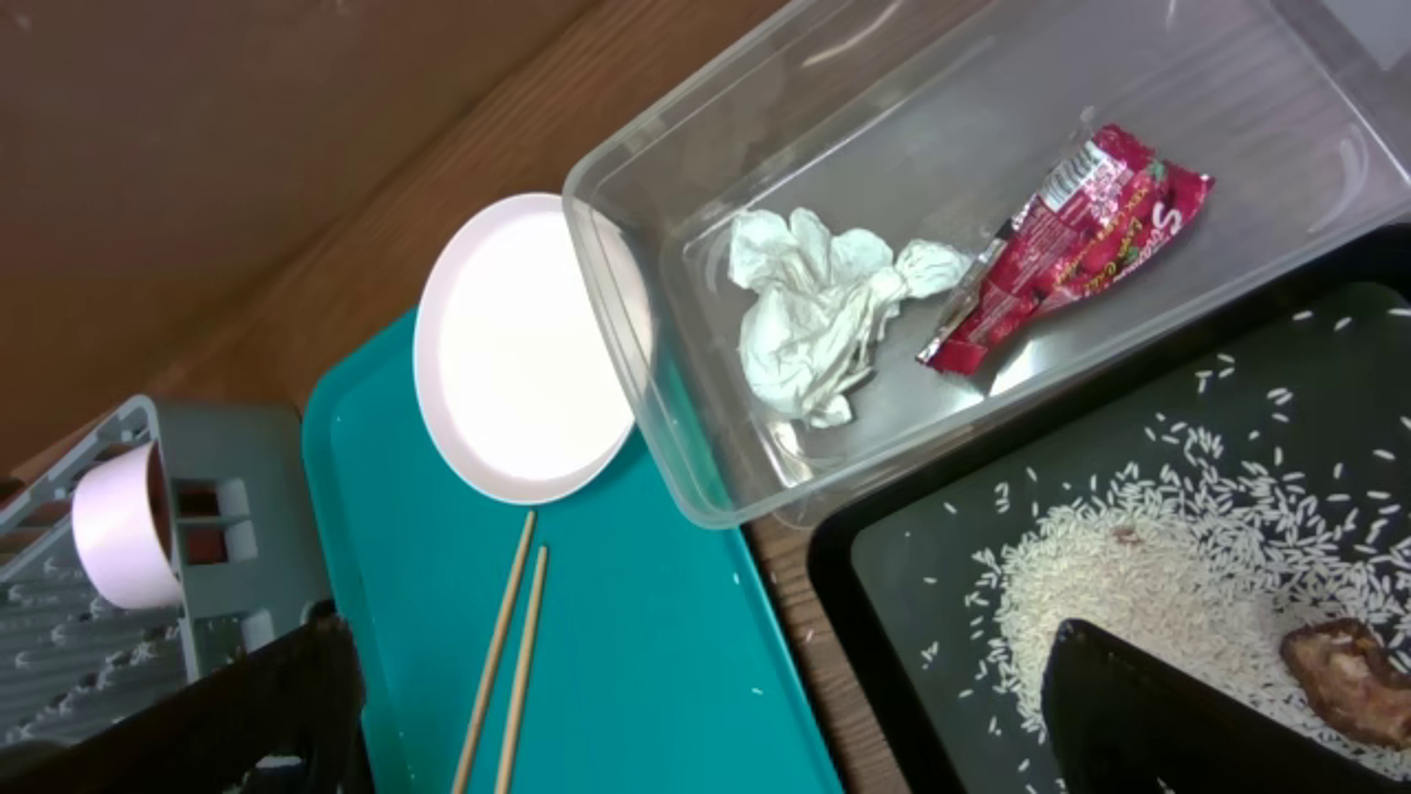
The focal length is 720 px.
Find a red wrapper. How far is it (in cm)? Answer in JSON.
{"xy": [1118, 199], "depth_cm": 31.1}
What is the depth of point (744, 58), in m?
0.31
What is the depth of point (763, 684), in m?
0.37
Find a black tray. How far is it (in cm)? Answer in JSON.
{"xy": [874, 616], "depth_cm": 34.8}
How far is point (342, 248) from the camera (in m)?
0.57
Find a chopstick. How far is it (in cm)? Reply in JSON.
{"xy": [516, 572], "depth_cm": 44.3}
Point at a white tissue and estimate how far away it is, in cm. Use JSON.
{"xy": [830, 283], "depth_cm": 36.0}
